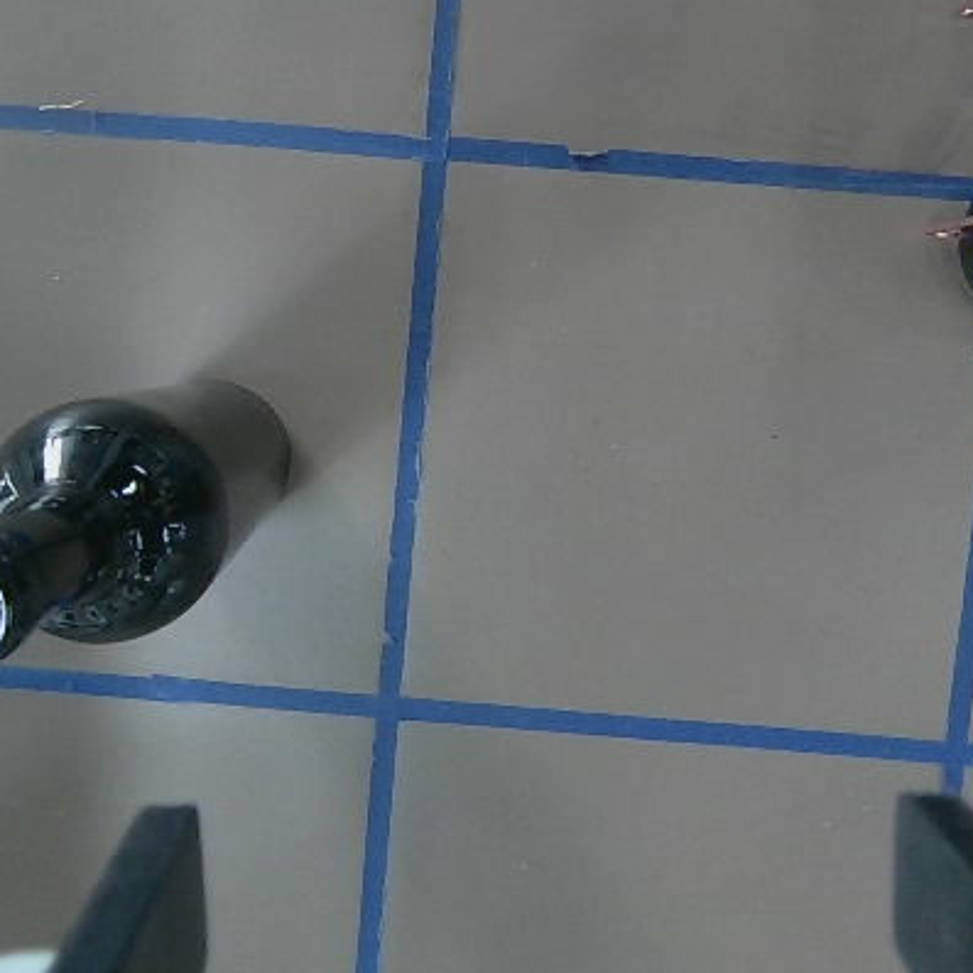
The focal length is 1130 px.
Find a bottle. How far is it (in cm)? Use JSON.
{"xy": [116, 501], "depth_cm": 30.6}
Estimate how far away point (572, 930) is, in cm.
49.7
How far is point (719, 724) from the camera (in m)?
0.489
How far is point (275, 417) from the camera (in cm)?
47.2
